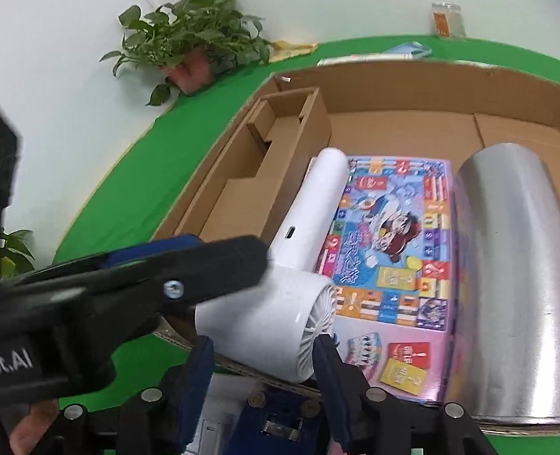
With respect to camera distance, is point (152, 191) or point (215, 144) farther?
point (152, 191)

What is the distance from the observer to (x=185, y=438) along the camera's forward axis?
5.5 cm

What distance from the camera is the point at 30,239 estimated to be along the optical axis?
498 millimetres

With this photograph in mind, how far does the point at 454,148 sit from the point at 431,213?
5.37 inches

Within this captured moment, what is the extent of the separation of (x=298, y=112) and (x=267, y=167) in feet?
0.31

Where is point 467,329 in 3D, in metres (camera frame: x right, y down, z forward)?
(0.093, 0.045, 0.105)

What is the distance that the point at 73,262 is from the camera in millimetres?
112

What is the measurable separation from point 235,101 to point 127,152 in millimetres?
371

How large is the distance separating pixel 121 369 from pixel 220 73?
891 mm

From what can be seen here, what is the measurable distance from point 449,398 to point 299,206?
0.14 m

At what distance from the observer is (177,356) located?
0.22 metres

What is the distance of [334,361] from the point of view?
8.5 cm

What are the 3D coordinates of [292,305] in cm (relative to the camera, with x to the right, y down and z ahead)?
(0.6, 3.2, 11.1)

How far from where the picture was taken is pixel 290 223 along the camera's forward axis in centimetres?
16.5

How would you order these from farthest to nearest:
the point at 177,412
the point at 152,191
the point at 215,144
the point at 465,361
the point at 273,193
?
the point at 152,191, the point at 215,144, the point at 273,193, the point at 465,361, the point at 177,412

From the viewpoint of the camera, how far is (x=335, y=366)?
3.24 inches

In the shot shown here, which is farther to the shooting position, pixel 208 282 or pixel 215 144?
pixel 215 144

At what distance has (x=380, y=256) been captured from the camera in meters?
0.17

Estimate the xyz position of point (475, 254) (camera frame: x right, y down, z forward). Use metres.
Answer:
(0.106, 0.009, 0.121)

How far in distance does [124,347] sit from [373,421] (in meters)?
0.29

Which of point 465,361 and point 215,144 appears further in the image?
point 215,144

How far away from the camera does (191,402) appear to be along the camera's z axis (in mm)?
67

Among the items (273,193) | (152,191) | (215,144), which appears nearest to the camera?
(273,193)
